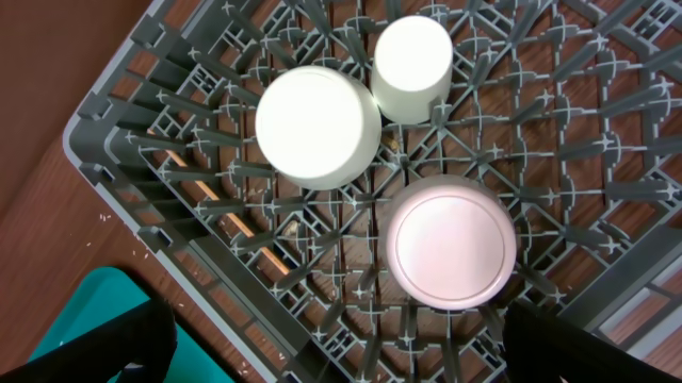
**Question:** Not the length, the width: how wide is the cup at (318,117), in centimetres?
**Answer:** Around 11.2 centimetres across.

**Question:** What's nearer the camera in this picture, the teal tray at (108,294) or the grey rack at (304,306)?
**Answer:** The grey rack, I think.

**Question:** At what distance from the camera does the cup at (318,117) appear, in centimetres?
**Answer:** About 29.5 centimetres.

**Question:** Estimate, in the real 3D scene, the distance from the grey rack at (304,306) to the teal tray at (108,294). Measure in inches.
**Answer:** Just about 10.8 inches.

